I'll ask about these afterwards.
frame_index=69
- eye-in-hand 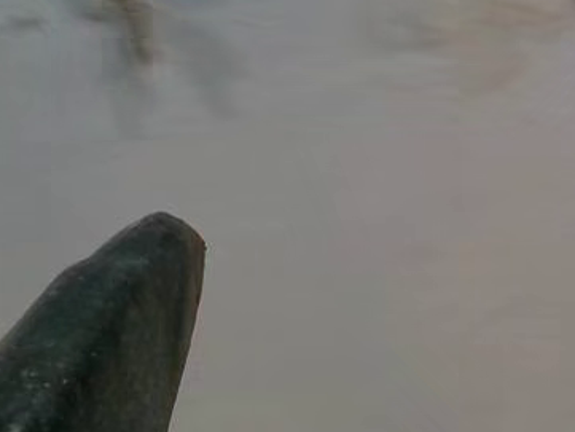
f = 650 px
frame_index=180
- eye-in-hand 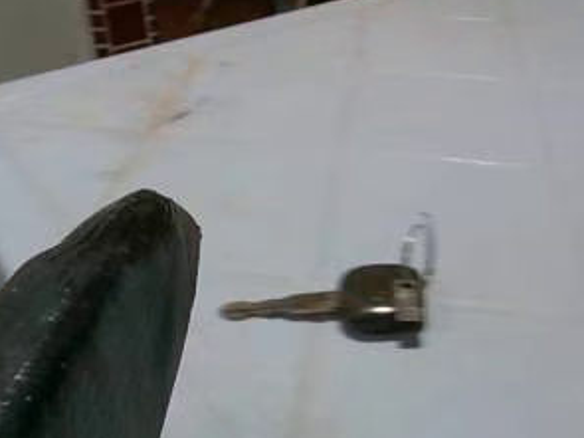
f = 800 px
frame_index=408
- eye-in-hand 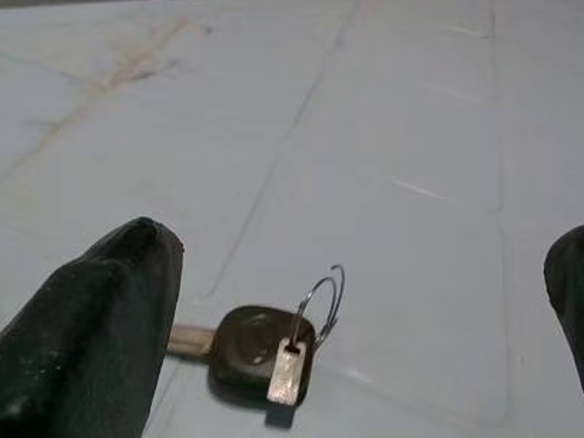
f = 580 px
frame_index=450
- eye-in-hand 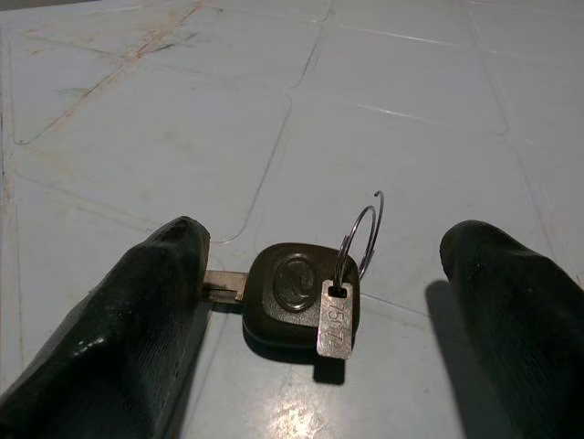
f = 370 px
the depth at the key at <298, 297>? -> approximately 10.6cm
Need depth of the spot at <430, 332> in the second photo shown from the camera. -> approximately 30.4cm
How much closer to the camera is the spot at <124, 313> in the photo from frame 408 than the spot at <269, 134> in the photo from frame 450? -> 10.4cm
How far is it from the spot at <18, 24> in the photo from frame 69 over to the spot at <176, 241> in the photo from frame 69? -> approximately 25.0cm
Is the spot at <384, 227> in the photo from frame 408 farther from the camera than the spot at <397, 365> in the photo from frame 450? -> yes
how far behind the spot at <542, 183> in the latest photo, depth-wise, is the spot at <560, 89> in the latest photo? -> approximately 6.5cm
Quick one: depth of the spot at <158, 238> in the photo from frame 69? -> approximately 9.2cm
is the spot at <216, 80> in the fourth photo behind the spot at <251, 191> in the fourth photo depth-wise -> yes
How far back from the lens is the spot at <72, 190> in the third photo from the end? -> approximately 40.9cm
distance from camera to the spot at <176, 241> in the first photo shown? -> approximately 9.6cm
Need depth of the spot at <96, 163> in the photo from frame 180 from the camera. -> approximately 43.3cm
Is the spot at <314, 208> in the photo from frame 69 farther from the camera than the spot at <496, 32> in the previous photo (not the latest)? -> no
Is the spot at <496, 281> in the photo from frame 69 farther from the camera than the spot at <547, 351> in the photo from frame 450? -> yes
